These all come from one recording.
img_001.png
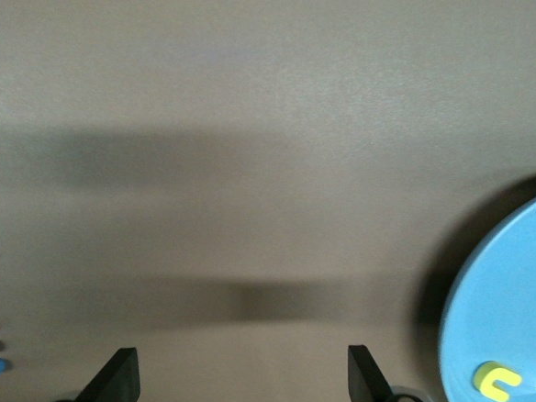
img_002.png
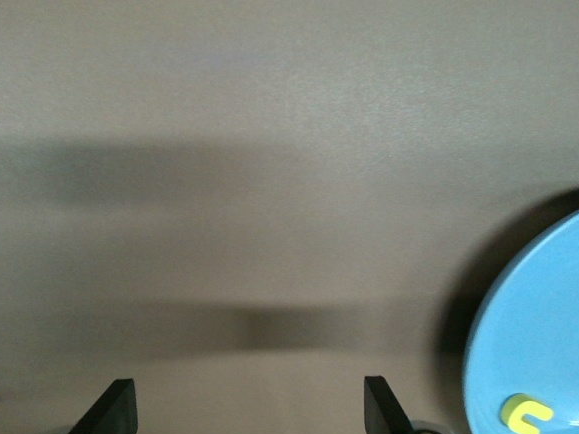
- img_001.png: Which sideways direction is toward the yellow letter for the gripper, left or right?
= right
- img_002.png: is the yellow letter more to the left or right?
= right
